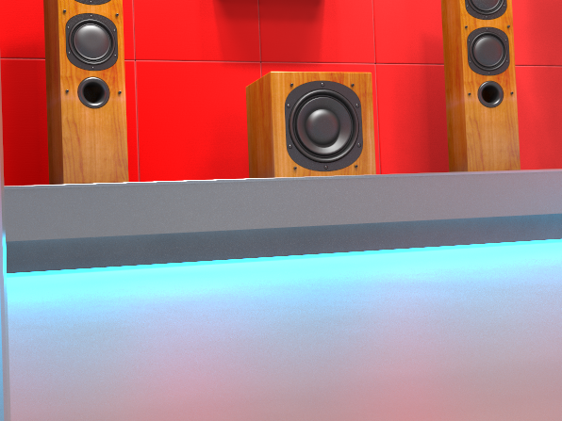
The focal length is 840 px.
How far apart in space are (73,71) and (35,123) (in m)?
0.58

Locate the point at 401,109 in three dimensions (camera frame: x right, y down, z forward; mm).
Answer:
(512, -429, 3527)

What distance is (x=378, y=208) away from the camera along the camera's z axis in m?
2.65

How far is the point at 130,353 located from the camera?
3.29 feet

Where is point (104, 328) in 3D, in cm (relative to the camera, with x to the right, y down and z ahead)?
(-26, 17, 123)

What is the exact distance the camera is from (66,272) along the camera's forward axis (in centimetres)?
245

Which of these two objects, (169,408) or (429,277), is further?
(429,277)

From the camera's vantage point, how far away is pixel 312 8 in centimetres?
342

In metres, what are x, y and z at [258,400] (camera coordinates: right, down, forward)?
(-0.02, 0.16, 0.73)

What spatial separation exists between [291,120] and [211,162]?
2.12 feet

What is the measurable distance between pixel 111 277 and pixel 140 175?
1.08 meters

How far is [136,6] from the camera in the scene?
3225mm

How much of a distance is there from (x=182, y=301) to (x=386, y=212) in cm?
124

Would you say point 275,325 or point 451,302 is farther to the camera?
point 451,302

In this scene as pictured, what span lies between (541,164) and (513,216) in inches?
32.1

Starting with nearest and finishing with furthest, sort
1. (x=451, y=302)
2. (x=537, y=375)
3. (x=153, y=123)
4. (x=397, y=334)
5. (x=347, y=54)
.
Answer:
1. (x=537, y=375)
2. (x=397, y=334)
3. (x=451, y=302)
4. (x=153, y=123)
5. (x=347, y=54)

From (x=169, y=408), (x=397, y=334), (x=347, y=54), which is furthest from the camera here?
(x=347, y=54)

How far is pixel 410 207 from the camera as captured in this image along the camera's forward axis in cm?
268

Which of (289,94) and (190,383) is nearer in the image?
(190,383)

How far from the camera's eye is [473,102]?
3.05 m

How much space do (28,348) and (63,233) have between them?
134 centimetres

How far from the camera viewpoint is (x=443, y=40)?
3261 millimetres

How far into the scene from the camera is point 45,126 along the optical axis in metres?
3.13
